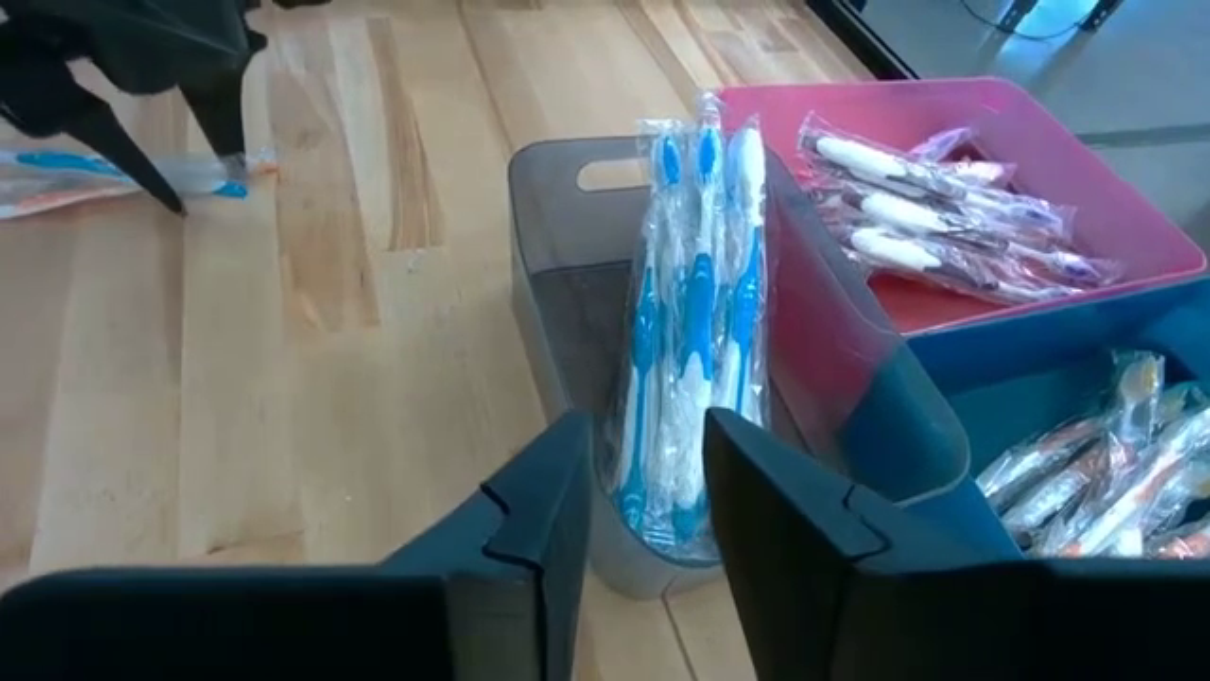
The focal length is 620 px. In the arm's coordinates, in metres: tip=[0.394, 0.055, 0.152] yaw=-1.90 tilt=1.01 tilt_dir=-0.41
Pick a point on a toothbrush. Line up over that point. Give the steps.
Toothbrush: pixel (639, 428)
Where the gripper would land: (580, 637)
Error right in the image ≈ 0.019 m
Error up in the image ≈ 0.071 m
Image right, in the arm's axes = (cos(yaw), sin(yaw)) = (cos(-1.90), sin(-1.90)) = (-0.323, -0.946)
Image up, in the arm's axes = (-sin(yaw), cos(yaw)) = (0.946, -0.323)
Move = error right × image right + error up × image up = 0.019 × (-0.323, -0.946) + 0.071 × (0.946, -0.323) = (0.061, -0.041) m
New position = tip + move = (0.394, 0.055) + (0.061, -0.041) = (0.455, 0.014) m
Length of the move = √(0.061² + (-0.041)²) = 0.073 m
Lined up to begin with (within 0.02 m)? 0.073 ≥ 0.02, so no
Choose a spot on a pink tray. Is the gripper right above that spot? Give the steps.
Pink tray: pixel (893, 112)
Where the gripper would land: (580, 637)
Error right in the image ≈ 0.205 m
Error up in the image ≈ 0.326 m
Image right, in the arm's axes = (cos(yaw), sin(yaw)) = (cos(-1.90), sin(-1.90)) = (-0.323, -0.946)
Image up, in the arm's axes = (-sin(yaw), cos(yaw)) = (0.946, -0.323)
Move = error right × image right + error up × image up = 0.205 × (-0.323, -0.946) + 0.326 × (0.946, -0.323) = (0.242, -0.299) m
New position = tip + move = (0.394, 0.055) + (0.242, -0.299) = (0.636, -0.244) m
Length of the move = √(0.242² + (-0.299)²) = 0.385 m
Lined up (within 0.02 m)? 0.385 ≥ 0.02, so no
